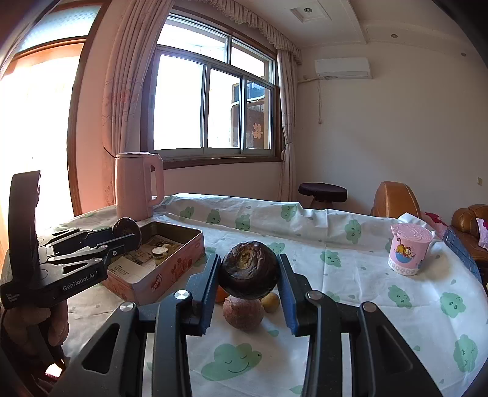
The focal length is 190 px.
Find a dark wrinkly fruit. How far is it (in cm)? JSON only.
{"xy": [249, 269], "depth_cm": 10.2}
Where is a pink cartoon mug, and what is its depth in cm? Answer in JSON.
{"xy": [404, 240], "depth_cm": 25.8}
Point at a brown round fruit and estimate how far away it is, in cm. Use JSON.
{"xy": [244, 315], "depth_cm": 18.1}
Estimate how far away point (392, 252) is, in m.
0.29
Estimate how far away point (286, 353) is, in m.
0.16
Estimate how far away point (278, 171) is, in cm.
242.0
